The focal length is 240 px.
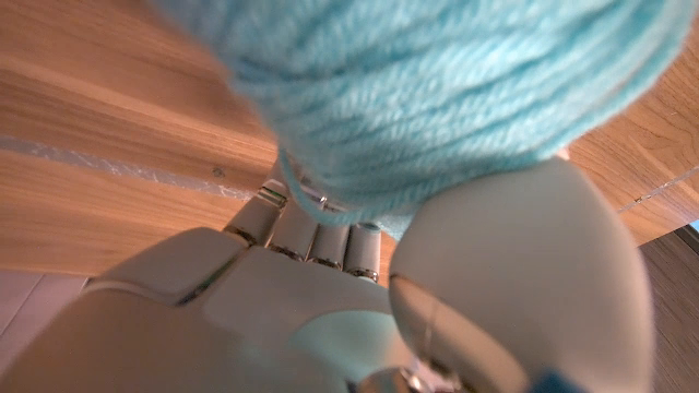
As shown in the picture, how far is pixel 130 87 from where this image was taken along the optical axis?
0.656 feet

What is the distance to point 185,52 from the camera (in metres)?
0.186

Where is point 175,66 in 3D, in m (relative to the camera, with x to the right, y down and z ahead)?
(-0.141, -0.102, 0.192)

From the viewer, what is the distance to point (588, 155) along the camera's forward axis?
12.68 inches

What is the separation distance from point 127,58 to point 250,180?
13.6cm

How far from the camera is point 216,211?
0.313 metres

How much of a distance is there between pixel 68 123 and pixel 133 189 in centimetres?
7.8

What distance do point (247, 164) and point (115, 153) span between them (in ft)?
0.400

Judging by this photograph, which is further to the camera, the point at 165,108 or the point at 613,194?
the point at 613,194

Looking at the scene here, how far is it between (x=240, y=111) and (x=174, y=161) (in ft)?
0.315

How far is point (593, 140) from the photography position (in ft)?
1.002

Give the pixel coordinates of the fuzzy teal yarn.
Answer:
[437, 87]

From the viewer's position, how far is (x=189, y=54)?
0.187 m

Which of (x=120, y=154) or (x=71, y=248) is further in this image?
(x=71, y=248)

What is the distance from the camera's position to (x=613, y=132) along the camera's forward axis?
300 millimetres

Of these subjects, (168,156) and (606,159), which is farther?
(606,159)

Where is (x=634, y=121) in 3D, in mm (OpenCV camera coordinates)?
(337, -92, 291)

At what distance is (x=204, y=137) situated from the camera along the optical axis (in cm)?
23.9
